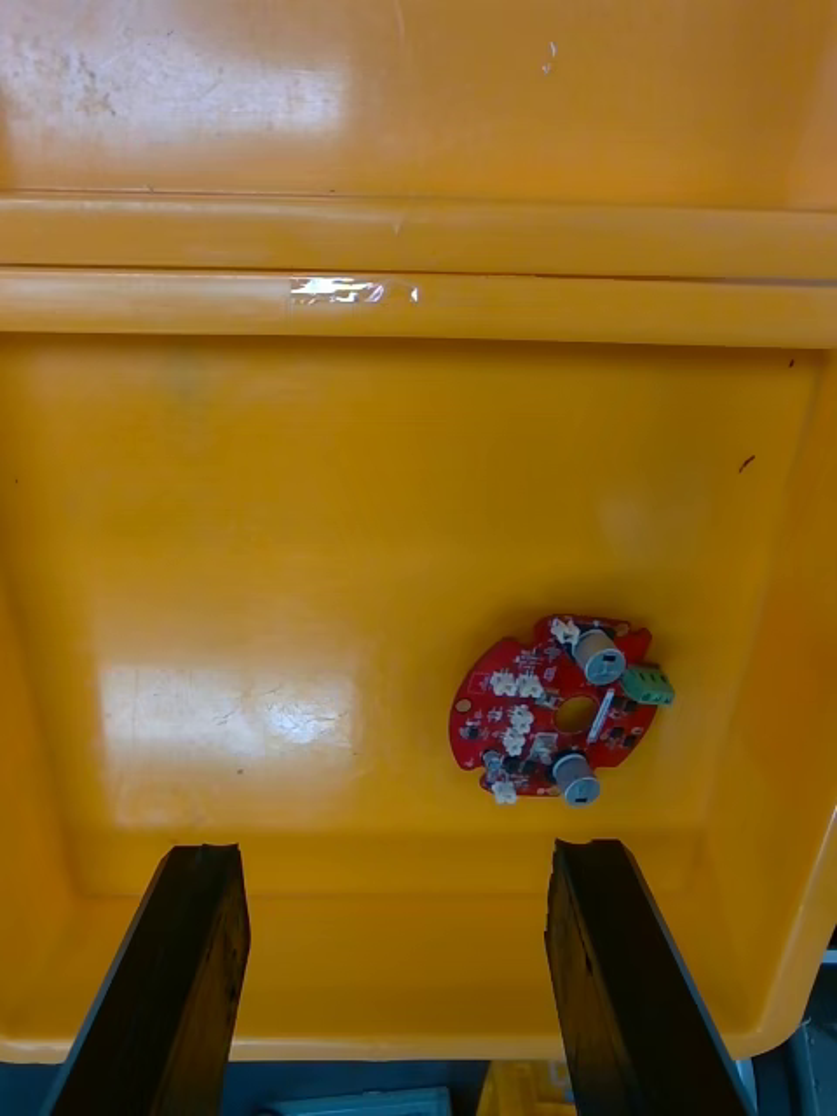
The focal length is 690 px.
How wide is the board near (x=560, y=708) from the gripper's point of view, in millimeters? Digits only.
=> 91
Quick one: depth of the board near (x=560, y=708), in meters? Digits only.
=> 0.279
